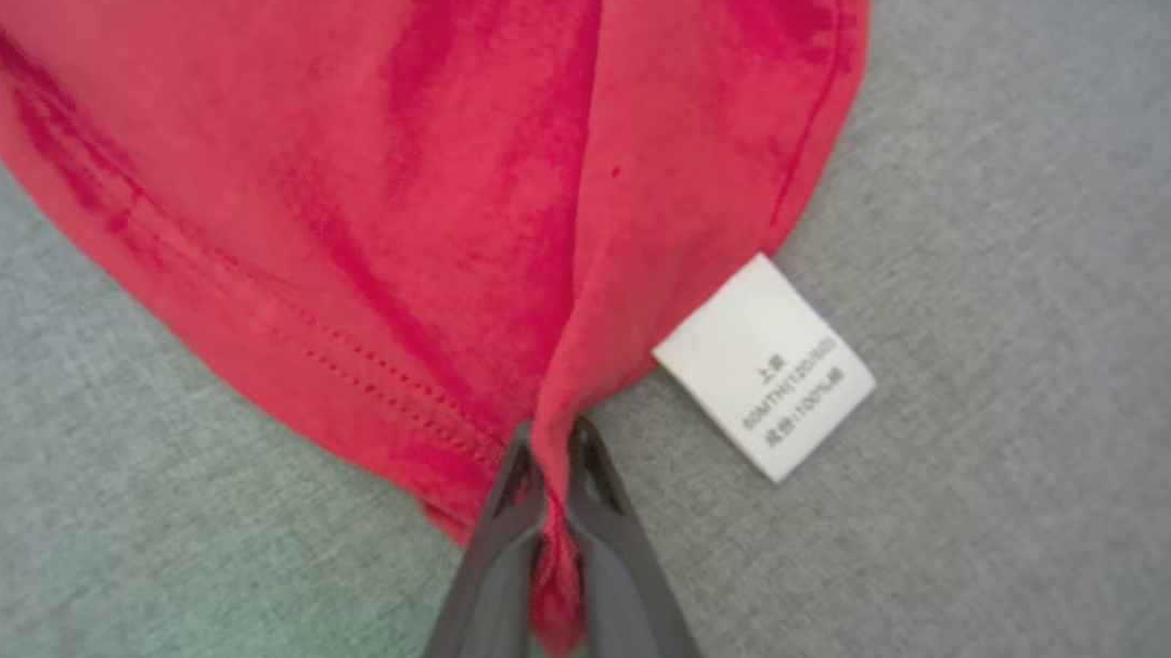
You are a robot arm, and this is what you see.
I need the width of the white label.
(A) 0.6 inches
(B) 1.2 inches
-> B
